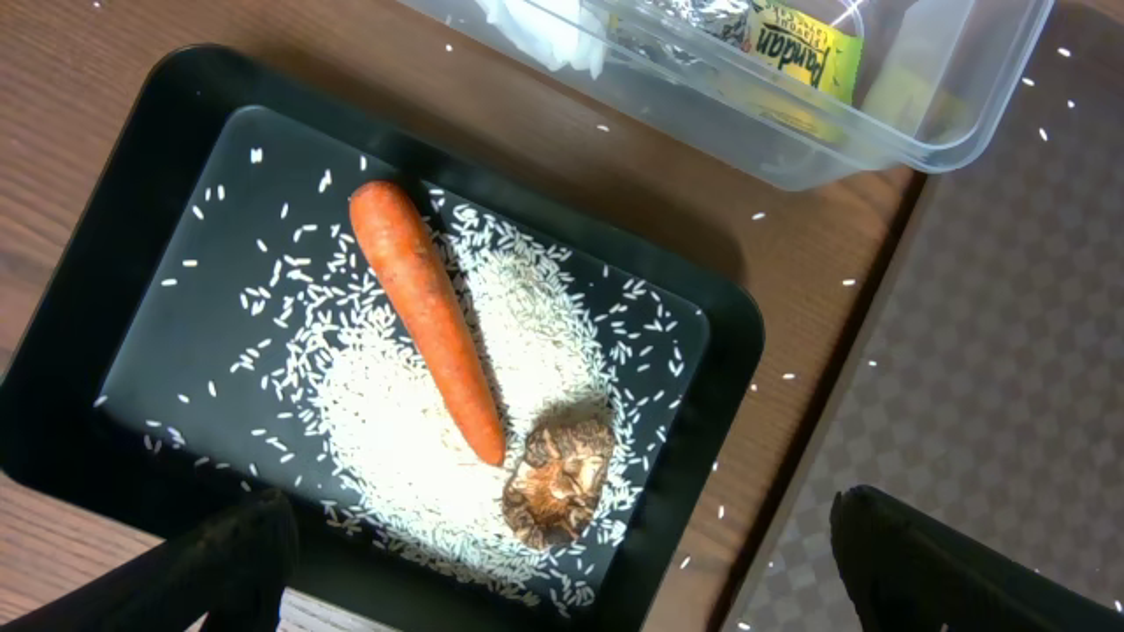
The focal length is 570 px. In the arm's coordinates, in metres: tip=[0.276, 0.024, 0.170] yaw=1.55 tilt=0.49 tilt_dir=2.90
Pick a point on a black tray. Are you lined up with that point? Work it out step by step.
Black tray: pixel (72, 455)
Spot straight below the gripper: (521, 394)
Error right in the picture ≈ -0.192 m
Error up in the picture ≈ -0.024 m
Picture right, in the arm's axes = (cos(yaw), sin(yaw)) = (cos(1.55), sin(1.55)) = (0.021, 1.000)
Picture up, in the arm's axes = (-sin(yaw), cos(yaw)) = (-1.000, 0.021)
Move = error right * picture right + error up * picture up = -0.192 * (0.021, 1.000) + (-0.024) * (-1.000, 0.021) = (0.020, -0.193) m
Goal = tip + move = (0.276, 0.024) + (0.020, -0.193) = (0.296, -0.169) m
Distance to move = sqrt(0.020^2 + (-0.193)^2) = 0.194 m
Lined up (within 0.02 m)? 0.194 >= 0.02, so no
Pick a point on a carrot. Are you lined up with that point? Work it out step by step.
Carrot: pixel (399, 253)
Spot straight below the gripper: (521, 394)
Error right in the picture ≈ -0.052 m
Error up in the picture ≈ 0.062 m
Picture right, in the arm's axes = (cos(yaw), sin(yaw)) = (cos(1.55), sin(1.55)) = (0.021, 1.000)
Picture up, in the arm's axes = (-sin(yaw), cos(yaw)) = (-1.000, 0.021)
Move = error right * picture right + error up * picture up = -0.052 * (0.021, 1.000) + 0.062 * (-1.000, 0.021) = (-0.063, -0.051) m
Goal = tip + move = (0.276, 0.024) + (-0.063, -0.051) = (0.213, -0.027) m
Distance to move = sqrt((-0.063)^2 + (-0.051)^2) = 0.081 m
Lined up (within 0.02 m)? 0.081 >= 0.02, so no
